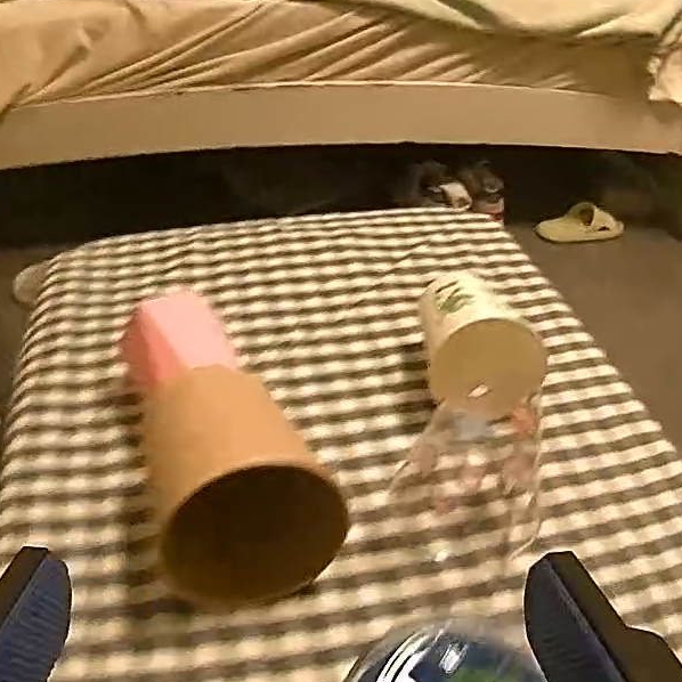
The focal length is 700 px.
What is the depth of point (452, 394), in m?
0.396
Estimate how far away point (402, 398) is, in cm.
42.9
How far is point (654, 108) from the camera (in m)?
1.401
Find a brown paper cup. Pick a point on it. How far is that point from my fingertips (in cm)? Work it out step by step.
Where the fingertips would meet: pixel (293, 557), depth ≈ 13.1 cm
Brown paper cup: pixel (249, 511), depth ≈ 34.3 cm
Forward = object depth - fingertip depth = 34.3 - 13.1 = 21.2 cm
Right of the fingertips ≈ -2.2 cm
Down from the fingertips ≈ 3.3 cm
Total distance = √(forward² + right² + down²) = √(21.2² + (-2.2)² + 3.3²) = 21.6 cm
